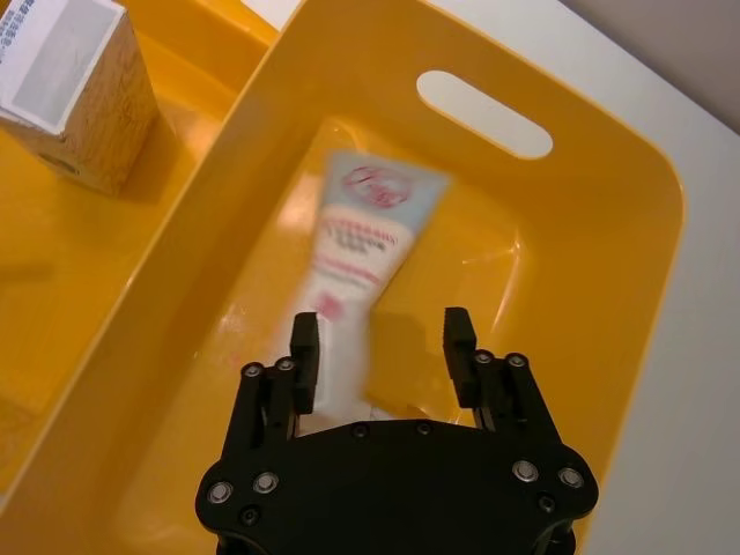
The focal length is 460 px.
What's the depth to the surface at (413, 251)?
The surface at (413, 251) is at a depth of 29.1 centimeters.
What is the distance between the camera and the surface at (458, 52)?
The image puts the surface at (458, 52) at a depth of 19.7 centimeters.
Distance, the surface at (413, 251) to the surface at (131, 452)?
The segment joining the surface at (413, 251) and the surface at (131, 452) has a length of 19.5 centimeters.
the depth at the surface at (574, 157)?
The range from the camera to the surface at (574, 157) is 22.8 centimeters.
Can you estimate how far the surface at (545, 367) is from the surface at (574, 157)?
The surface at (545, 367) lies at a distance from the surface at (574, 157) of about 11.4 centimeters.
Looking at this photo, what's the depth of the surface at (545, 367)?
The surface at (545, 367) has a depth from the camera of 25.5 centimeters.
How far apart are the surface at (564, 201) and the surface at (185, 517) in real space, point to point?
A string stretched from the surface at (564, 201) to the surface at (185, 517) would measure 27.9 centimeters.
